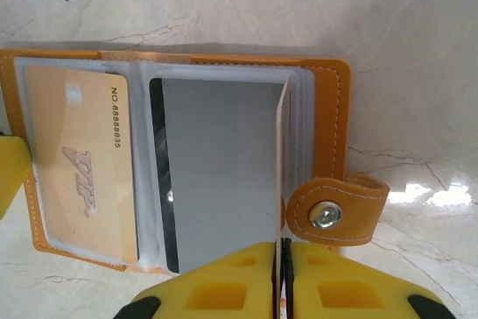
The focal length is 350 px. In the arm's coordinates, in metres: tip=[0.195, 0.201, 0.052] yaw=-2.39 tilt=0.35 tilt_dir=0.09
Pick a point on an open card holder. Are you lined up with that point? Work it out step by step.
Open card holder: at (330, 116)
Where the gripper would land: (300, 219)
Gap right in the image ≈ 0.007 m
Gap up in the image ≈ 0.031 m
Image right, in the arm's axes = (cos(yaw), sin(yaw)) = (cos(-2.39), sin(-2.39)) = (-0.731, -0.683)
Image up, in the arm's axes = (-sin(yaw), cos(yaw)) = (0.683, -0.731)
Move = gap right * image right + gap up * image up = 0.007 * (-0.731, -0.683) + 0.031 * (0.683, -0.731) = (0.016, -0.027) m
Target = tip + move = (0.195, 0.201) + (0.016, -0.027) = (0.211, 0.174) m
Distance to move = sqrt(0.016^2 + (-0.027)^2) = 0.031 m
Lined up (within 0.02 m)? 0.031 >= 0.02, so no
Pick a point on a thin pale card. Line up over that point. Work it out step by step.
Thin pale card: at (279, 155)
Where the gripper would land: (300, 219)
Gap right in the image ≈ -0.008 m
Gap up in the image ≈ 0.020 m
Image right, in the arm's axes = (cos(yaw), sin(yaw)) = (cos(-2.39), sin(-2.39)) = (-0.731, -0.683)
Image up, in the arm's axes = (-sin(yaw), cos(yaw)) = (0.683, -0.731)
Move = gap right * image right + gap up * image up = -0.008 * (-0.731, -0.683) + 0.020 * (0.683, -0.731) = (0.020, -0.009) m
Target = tip + move = (0.195, 0.201) + (0.020, -0.009) = (0.215, 0.192) m
Distance to move = sqrt(0.020^2 + (-0.009)^2) = 0.022 m
Lined up already (within 0.02 m)? 0.022 >= 0.02, so no
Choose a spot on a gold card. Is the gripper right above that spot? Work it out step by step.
Gold card: at (83, 164)
Where the gripper would land: (300, 219)
Gap right in the image ≈ -0.100 m
Gap up in the image ≈ 0.006 m
Image right, in the arm's axes = (cos(yaw), sin(yaw)) = (cos(-2.39), sin(-2.39)) = (-0.731, -0.683)
Image up, in the arm's axes = (-sin(yaw), cos(yaw)) = (0.683, -0.731)
Move = gap right * image right + gap up * image up = -0.100 * (-0.731, -0.683) + 0.006 * (0.683, -0.731) = (0.077, 0.064) m
Target = tip + move = (0.195, 0.201) + (0.077, 0.064) = (0.272, 0.265) m
Distance to move = sqrt(0.077^2 + 0.064^2) = 0.100 m
Lined up (within 0.02 m)? 0.100 >= 0.02, so no
